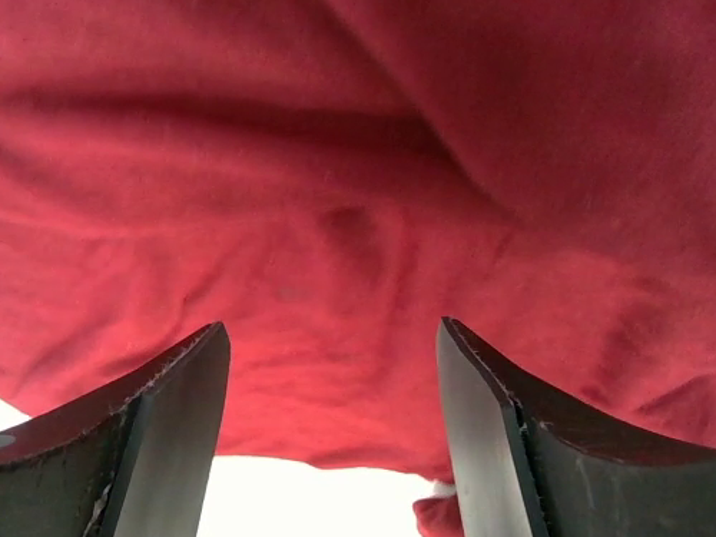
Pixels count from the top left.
[INFO] point-to-point distance the spot at pixel (188,529)–the spot at pixel (75,305) (cm): 21.7
[INFO] the spot at pixel (75,305) distance from lens (cm): 29.3
[INFO] depth reading for the spot at pixel (597,383) (cm): 22.0
[INFO] camera-to-spot at pixel (236,278) distance (cm): 23.0
[INFO] real distance the spot at pixel (629,195) to the spot at pixel (289,431) (cm): 26.1
[INFO] camera depth of the spot at pixel (289,431) (cm): 35.1
[INFO] the spot at pixel (285,344) z-depth (cm): 26.3
